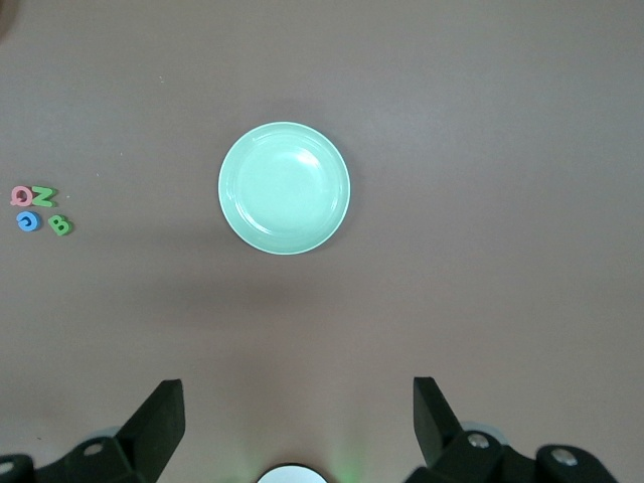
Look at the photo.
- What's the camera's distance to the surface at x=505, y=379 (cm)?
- around 66.4cm
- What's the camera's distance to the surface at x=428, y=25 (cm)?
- around 56.2cm
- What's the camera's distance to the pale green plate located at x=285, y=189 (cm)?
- around 60.5cm
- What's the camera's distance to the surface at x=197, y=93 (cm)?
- around 58.3cm
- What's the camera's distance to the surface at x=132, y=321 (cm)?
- around 65.2cm
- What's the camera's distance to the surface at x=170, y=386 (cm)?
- around 14.4cm
